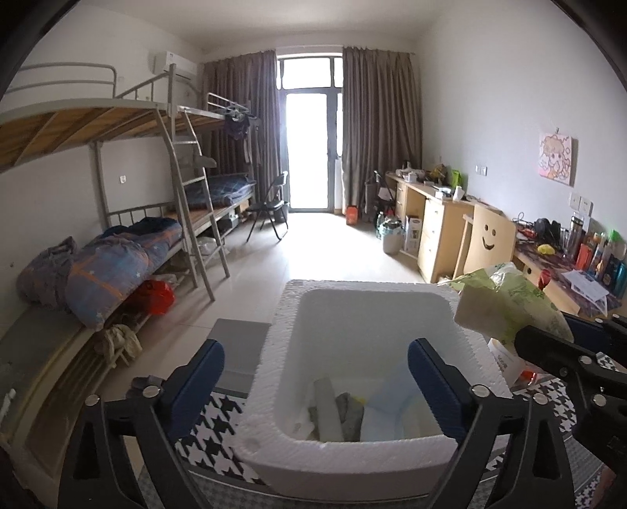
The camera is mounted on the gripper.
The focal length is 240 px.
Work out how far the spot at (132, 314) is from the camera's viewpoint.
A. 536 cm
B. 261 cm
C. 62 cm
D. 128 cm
D
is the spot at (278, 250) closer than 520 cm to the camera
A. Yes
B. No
A
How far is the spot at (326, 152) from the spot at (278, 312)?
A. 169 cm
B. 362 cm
B
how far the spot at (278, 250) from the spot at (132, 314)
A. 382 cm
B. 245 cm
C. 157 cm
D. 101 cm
C
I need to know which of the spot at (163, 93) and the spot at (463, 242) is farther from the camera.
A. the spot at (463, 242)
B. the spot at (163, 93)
B
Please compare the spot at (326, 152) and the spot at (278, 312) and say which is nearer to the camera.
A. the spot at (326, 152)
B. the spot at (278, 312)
B
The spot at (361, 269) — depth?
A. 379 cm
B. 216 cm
B
